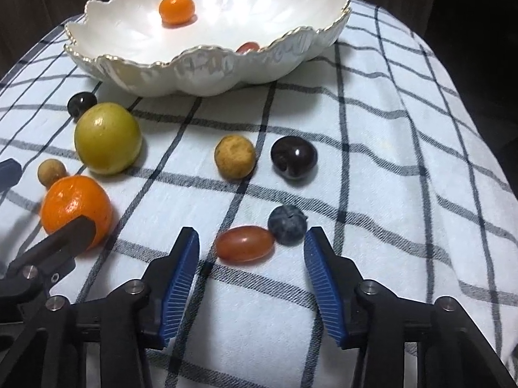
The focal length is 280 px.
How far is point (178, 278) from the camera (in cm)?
8.8
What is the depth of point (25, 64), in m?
0.30
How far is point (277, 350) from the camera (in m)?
0.11
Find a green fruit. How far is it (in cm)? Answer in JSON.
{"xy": [107, 137], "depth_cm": 15.6}
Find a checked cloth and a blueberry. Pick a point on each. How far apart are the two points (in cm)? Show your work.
Checked cloth: pixel (407, 194), depth ≈ 15.3 cm
Blueberry: pixel (286, 221), depth ≈ 14.0 cm
Difference across the image ≈ 7.9 cm
Depth difference = 15.3 − 14.0 = 1.3 cm
Straight-line distance = √(difference across the image² + depth difference²) = √(7.9² + 1.3²) = 8.0 cm
